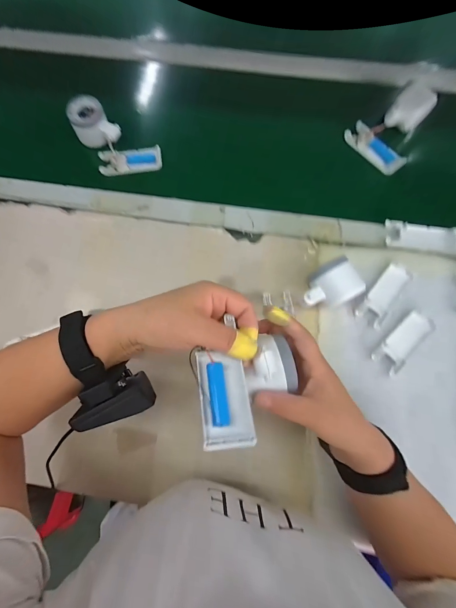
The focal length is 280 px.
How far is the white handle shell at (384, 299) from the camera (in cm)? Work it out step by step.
Edge pixels: (396, 264), (359, 316)
True span ≈ 9.6 cm
Span in the image = sqrt((396 - 359)^2 + (316 - 264)^2) = 64 px
Distance = focal length * true span / span in the image = 280 * 9.6 / 64 = 42.0 cm
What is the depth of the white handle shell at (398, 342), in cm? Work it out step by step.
Edge pixels: (431, 321), (387, 371)
True span ≈ 9.7 cm
Span in the image = sqrt((431 - 387)^2 + (371 - 321)^2) = 67 px
Distance = focal length * true span / span in the image = 280 * 9.7 / 67 = 40.5 cm
